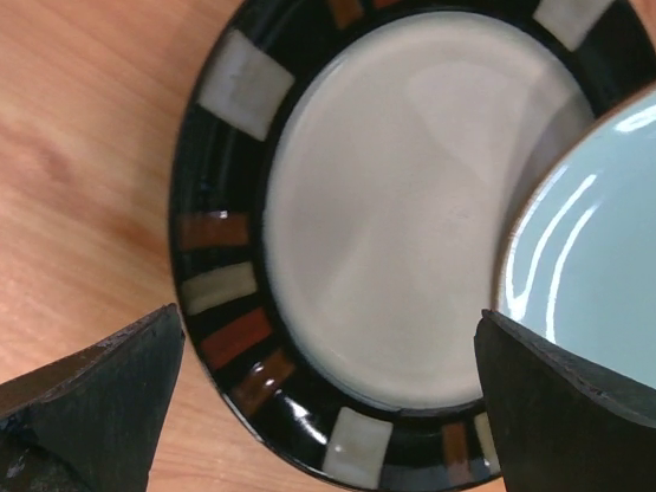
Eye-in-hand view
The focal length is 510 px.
Measured from the fingertips, the dark plate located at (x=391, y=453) is 8.4 cm away.
